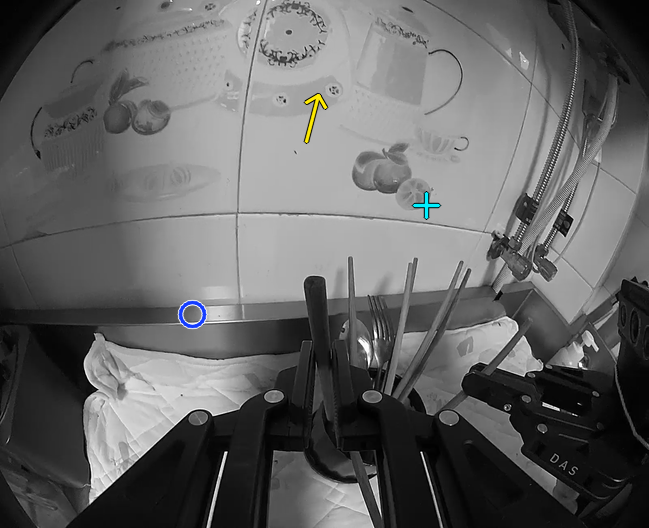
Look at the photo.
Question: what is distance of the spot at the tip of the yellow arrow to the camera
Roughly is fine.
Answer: Roughly 16cm.

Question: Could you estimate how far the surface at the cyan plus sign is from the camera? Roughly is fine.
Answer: Roughly 26cm.

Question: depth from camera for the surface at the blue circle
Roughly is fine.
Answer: Roughly 25cm.

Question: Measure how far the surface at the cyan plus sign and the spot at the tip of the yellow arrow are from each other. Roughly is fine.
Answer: Roughly 17cm.

